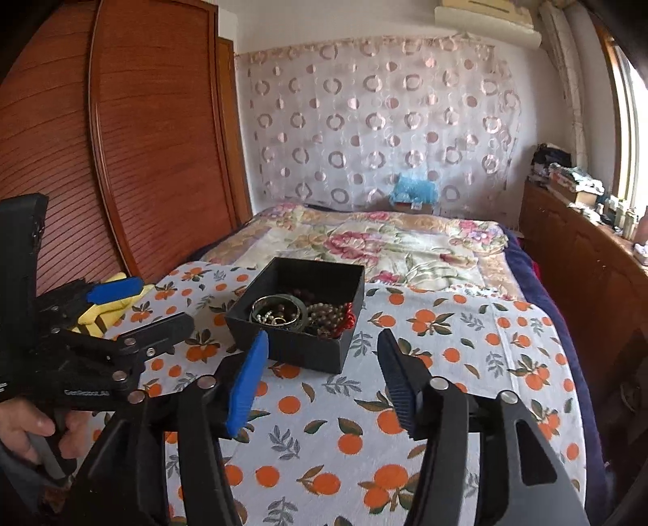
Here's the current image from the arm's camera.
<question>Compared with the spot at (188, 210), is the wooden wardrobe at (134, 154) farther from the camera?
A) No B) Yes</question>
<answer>A</answer>
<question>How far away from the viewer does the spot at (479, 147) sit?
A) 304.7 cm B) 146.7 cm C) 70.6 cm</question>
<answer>B</answer>
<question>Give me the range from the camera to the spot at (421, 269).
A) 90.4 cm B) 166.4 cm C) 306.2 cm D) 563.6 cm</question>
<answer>A</answer>
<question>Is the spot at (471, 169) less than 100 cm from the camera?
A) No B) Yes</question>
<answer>A</answer>
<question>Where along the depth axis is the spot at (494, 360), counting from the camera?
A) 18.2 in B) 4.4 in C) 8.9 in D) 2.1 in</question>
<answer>C</answer>
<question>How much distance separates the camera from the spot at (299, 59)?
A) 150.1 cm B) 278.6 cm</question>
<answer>A</answer>
